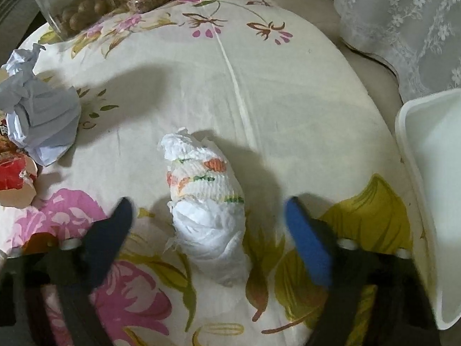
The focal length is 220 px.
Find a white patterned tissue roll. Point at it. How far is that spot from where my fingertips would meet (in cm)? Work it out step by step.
Where the fingertips would meet: at (211, 203), depth ≈ 12.9 cm
White patterned tissue roll: at (206, 195), depth ≈ 9.8 cm
Forward = object depth − fingertip depth = 9.8 − 12.9 = -3.1 cm
Right of the fingertips ≈ -0.3 cm
Down from the fingertips ≈ -1.3 cm
Total distance = √(forward² + right² + down²) = √((-3.1)² + (-0.3)² + (-1.3)²) = 3.4 cm
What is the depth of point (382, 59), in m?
0.440
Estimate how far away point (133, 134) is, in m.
0.152
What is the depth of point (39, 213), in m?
0.133
